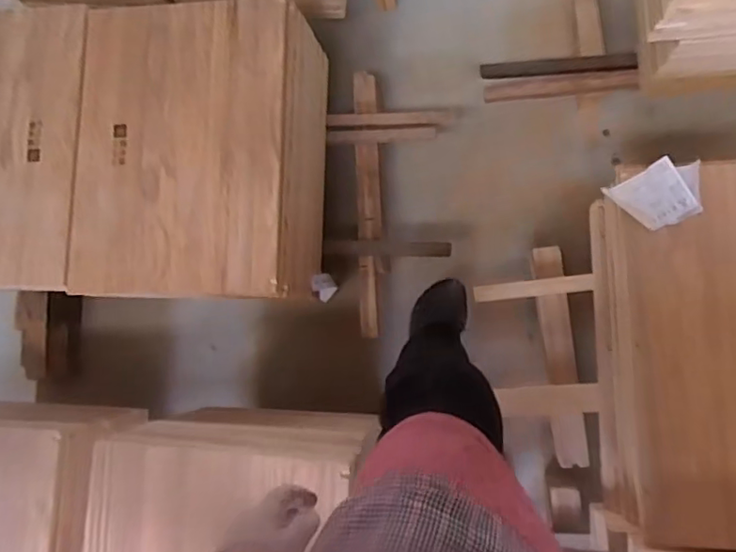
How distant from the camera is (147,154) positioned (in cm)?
93.9

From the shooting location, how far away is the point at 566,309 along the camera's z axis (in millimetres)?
1053

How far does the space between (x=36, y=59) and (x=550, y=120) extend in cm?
94.9

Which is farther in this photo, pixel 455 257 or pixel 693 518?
pixel 455 257

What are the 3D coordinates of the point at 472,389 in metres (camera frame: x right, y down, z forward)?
(0.118, 0.124, 0.651)

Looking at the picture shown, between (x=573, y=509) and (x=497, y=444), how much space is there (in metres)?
0.546

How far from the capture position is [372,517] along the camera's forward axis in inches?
19.40

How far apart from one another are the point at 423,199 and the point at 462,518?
0.817m

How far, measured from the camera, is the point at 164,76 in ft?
3.115

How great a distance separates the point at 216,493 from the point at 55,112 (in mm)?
654

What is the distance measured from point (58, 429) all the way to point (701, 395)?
937mm

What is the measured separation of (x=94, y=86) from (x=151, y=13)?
15.5 centimetres

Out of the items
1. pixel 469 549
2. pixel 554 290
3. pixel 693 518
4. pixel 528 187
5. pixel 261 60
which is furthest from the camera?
pixel 528 187

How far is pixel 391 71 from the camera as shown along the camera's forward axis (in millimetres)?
1252

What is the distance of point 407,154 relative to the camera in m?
1.210

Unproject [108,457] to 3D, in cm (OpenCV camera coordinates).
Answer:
(-33.2, 23.1, 79.0)

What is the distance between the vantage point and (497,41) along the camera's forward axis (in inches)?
46.39

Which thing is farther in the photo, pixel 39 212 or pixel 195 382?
pixel 195 382

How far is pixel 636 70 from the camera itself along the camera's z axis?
1.037 m

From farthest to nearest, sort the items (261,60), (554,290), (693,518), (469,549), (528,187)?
(528,187)
(554,290)
(261,60)
(693,518)
(469,549)

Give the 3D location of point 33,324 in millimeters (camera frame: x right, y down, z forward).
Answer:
(-676, 94, 1231)

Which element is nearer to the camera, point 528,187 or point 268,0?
point 268,0

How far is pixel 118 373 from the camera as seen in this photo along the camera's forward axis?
1.249 m
